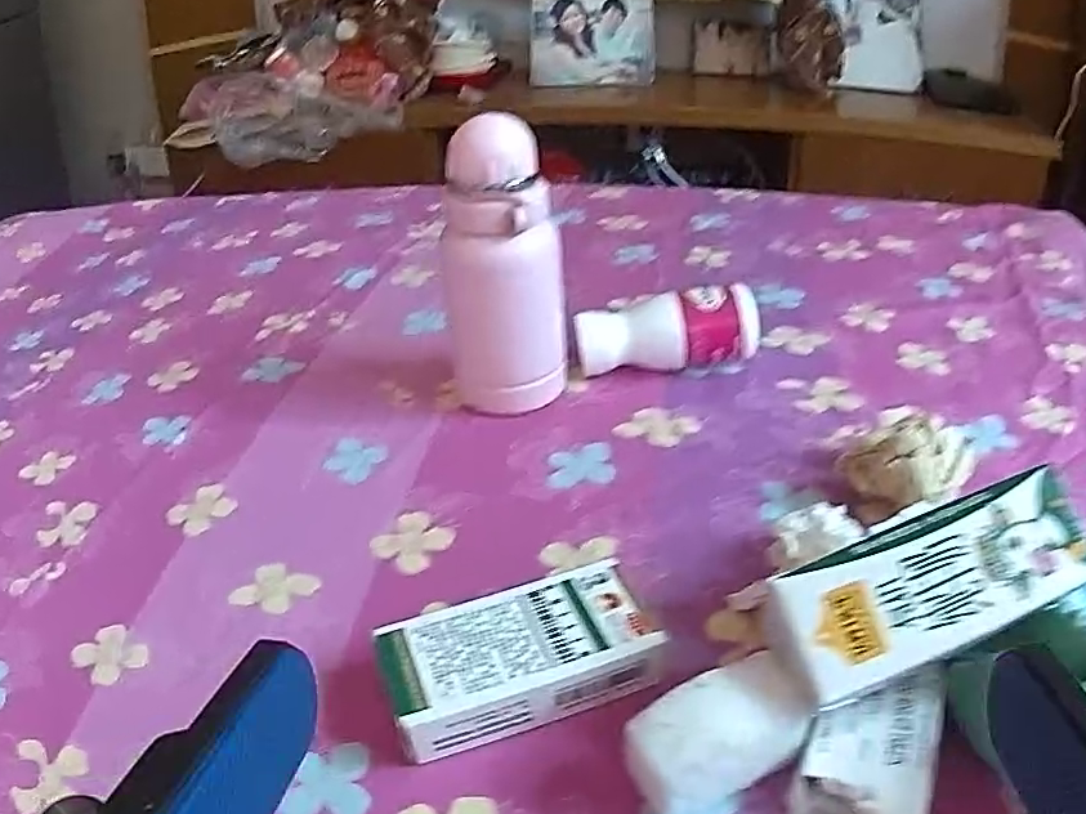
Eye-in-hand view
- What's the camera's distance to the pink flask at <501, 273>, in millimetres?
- Roughly 406 millimetres
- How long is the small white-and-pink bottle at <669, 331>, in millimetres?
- Roughly 114 millimetres
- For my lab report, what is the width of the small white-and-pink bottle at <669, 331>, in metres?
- Roughly 0.049 metres
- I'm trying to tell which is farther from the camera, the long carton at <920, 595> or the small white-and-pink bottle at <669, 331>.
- The small white-and-pink bottle
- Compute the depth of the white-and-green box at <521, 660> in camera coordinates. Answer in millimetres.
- Roughly 277 millimetres
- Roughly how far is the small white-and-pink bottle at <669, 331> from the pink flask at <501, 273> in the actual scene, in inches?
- Roughly 4.5 inches
